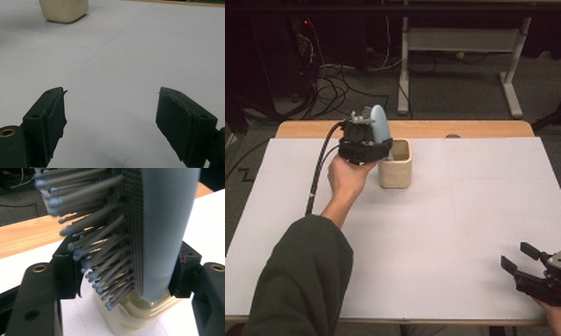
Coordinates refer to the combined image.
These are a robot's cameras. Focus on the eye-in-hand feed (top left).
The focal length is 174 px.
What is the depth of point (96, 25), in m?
0.328
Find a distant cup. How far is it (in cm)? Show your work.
Pixel: (64, 10)
Opposite edges: (42, 11), (87, 11)
Size in pixels = 87 − 42 = 45 px
Actual size ≈ 9.1 cm
Depth = focal length × actual size / size in pixels = 174 × 9.1 / 45 = 35.2 cm
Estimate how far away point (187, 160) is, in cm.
7.6
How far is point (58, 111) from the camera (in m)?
0.088
